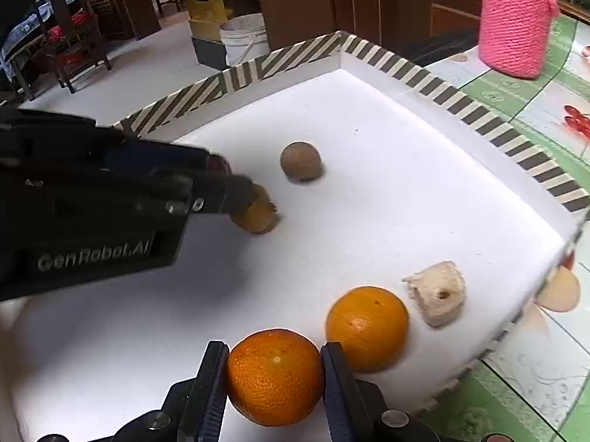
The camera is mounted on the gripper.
How far from the camera would you say the small yellow-brown fruit at [257, 217] is? Give it in cm. Reply in plain English. -> Relative to the camera, the small yellow-brown fruit at [257, 217] sits at a depth of 17.6 cm.
check: width of the round brown fruit at [300, 162] < 1 cm? -> No
I'm trying to figure out if the pale chunk or the round brown fruit at [300, 162] is closer to the camera. Which? Reply in plain English. -> In the comparison between the pale chunk and the round brown fruit at [300, 162], the closer to the camera is the pale chunk.
Depth reading at the orange? Give it in cm. Reply in plain English. -> The distance between the lens and the orange is 10.3 cm.
